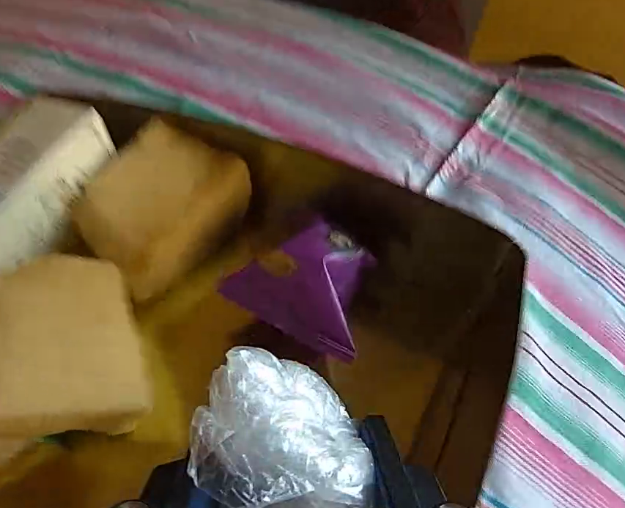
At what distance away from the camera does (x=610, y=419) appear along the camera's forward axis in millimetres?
177

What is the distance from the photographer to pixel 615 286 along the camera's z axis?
0.228 m

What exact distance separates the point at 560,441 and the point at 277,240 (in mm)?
163

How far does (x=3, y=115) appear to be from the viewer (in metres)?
0.286

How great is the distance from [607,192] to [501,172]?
0.302ft

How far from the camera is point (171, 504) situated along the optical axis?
77 millimetres

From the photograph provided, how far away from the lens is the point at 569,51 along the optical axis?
0.630m

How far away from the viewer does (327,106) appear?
293 mm

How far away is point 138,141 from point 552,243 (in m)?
0.229

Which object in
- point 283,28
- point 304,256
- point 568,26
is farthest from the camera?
point 568,26

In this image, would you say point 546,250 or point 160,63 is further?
point 160,63

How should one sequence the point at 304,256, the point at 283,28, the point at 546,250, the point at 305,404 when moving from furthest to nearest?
the point at 283,28 → the point at 546,250 → the point at 304,256 → the point at 305,404

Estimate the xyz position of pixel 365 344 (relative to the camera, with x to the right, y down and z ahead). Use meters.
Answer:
(0.023, 0.038, 0.188)

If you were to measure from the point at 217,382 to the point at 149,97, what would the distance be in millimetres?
254

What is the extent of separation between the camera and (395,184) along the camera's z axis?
0.569 feet

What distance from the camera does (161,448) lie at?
153 millimetres

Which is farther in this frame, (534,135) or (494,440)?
(534,135)

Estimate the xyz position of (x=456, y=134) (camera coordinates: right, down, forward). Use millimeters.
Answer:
(98, -83, 289)

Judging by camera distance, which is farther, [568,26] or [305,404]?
[568,26]

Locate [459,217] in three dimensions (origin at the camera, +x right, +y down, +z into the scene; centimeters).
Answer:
(5.7, -1.5, 16.8)

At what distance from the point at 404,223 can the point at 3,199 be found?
165 millimetres

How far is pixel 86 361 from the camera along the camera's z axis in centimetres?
12.8

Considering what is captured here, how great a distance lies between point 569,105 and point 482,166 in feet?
0.390
